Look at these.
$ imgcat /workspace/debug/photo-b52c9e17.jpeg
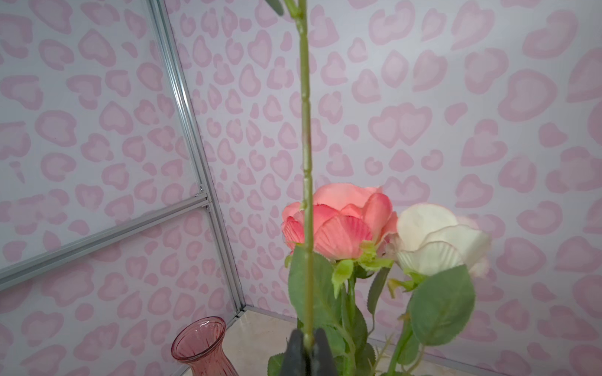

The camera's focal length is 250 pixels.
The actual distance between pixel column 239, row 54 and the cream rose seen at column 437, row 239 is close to 65.3 centimeters.
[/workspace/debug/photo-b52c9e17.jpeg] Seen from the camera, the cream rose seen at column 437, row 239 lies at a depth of 16.9 centimeters.
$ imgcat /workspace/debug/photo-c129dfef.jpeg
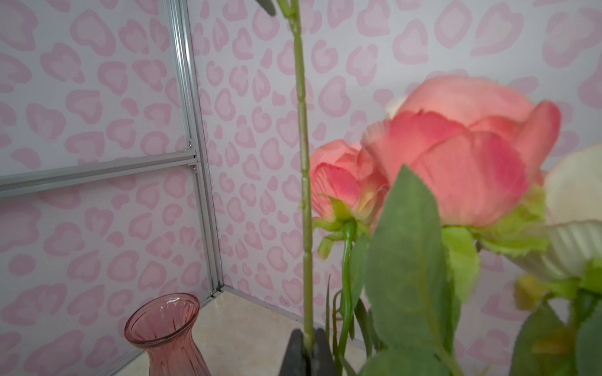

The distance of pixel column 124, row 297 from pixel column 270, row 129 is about 51.8 centimeters.
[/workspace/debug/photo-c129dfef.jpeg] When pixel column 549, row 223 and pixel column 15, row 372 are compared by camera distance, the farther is pixel column 15, row 372.
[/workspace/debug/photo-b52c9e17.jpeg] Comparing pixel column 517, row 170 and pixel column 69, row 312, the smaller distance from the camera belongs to pixel column 517, row 170.
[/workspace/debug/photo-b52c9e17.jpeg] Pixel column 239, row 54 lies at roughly 65.8 centimeters from the camera.
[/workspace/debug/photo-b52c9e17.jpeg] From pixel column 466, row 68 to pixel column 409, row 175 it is 19.5 centimeters.
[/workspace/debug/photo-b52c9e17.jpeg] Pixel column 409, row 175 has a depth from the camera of 51.6 centimeters.
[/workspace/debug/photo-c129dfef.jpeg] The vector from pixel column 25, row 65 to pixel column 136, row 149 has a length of 21.0 centimeters.
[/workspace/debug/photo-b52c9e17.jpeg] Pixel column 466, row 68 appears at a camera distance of 43.0 centimeters.
